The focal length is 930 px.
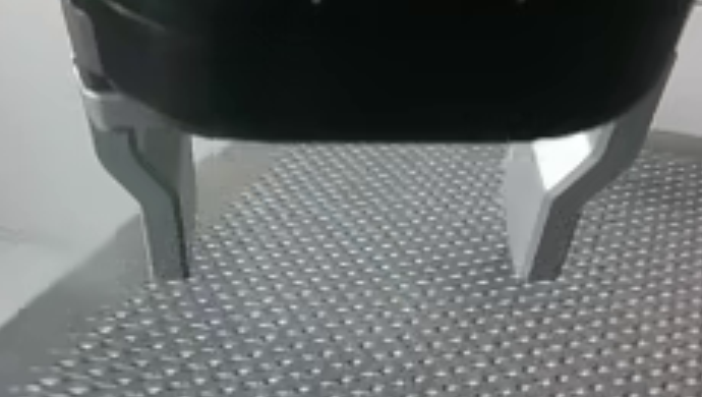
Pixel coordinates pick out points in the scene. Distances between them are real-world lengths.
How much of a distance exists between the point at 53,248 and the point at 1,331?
58.13 inches

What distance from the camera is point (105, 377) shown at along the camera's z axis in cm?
54.7

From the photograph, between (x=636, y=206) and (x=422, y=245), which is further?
(x=636, y=206)

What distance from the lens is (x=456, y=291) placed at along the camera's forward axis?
662 millimetres

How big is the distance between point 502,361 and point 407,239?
0.161 m

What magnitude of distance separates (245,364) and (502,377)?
157 millimetres

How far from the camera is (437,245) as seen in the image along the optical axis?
28.29 inches

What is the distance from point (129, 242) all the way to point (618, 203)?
1.350 feet

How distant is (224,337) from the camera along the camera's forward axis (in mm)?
592

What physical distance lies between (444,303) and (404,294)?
2.8cm

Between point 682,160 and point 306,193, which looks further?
point 682,160

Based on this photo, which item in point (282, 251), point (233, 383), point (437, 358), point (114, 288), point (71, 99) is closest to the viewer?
point (233, 383)

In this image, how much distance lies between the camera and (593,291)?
67.4cm

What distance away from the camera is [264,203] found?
0.767 m

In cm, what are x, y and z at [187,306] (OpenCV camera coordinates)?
(-11.1, 7.3, 62.0)

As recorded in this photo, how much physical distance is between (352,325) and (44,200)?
146.4 centimetres

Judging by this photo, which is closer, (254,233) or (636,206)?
(254,233)

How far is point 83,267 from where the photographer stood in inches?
25.84

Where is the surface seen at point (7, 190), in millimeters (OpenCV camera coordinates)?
(-735, -17, 1944)

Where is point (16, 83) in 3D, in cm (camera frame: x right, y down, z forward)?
(-66.8, -22.9, 182.1)

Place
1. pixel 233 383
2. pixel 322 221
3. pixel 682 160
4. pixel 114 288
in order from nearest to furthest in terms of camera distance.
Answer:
pixel 233 383, pixel 114 288, pixel 322 221, pixel 682 160

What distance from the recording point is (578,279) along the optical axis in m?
0.687

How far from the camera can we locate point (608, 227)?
76.4cm
